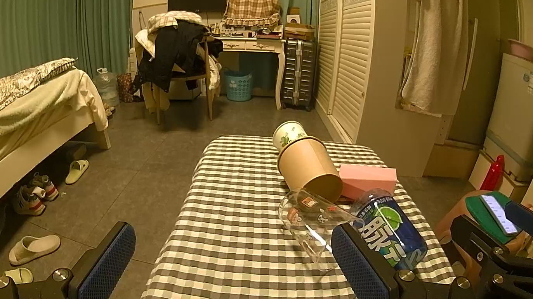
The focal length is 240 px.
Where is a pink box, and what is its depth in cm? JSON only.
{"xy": [359, 179], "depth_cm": 32.2}
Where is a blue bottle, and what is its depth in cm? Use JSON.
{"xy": [389, 233], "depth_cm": 20.8}
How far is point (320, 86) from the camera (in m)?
2.196
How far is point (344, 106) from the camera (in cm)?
156.6
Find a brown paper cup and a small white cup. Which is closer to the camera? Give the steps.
Brown paper cup: at (305, 165), depth ~ 31.9 cm
Small white cup: at (290, 131), depth ~ 43.7 cm
Compare the depths: 31.9 < 43.7
Answer: brown paper cup
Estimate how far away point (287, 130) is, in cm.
44.2
